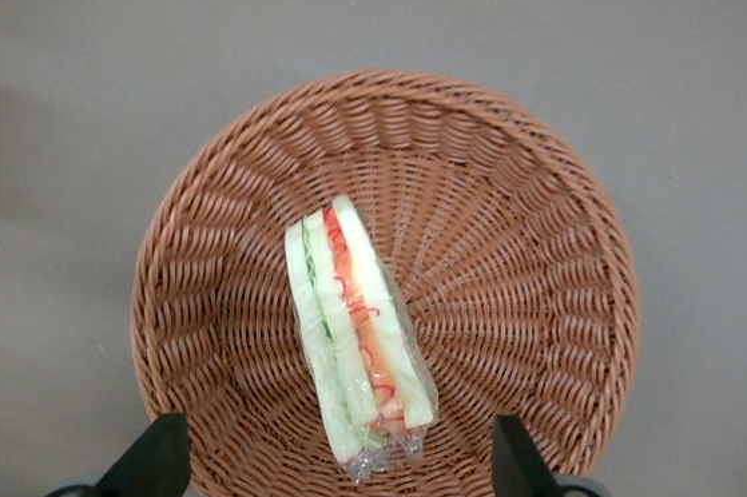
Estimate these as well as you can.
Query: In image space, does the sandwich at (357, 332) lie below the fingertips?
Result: No.
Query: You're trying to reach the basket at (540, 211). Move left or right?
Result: Right.
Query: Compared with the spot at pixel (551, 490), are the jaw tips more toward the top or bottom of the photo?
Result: Top.
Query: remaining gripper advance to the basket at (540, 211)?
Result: Roughly 169 millimetres.
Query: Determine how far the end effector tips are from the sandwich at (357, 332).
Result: Roughly 88 millimetres.
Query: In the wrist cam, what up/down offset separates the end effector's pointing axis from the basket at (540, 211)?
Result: Up: 54 millimetres.
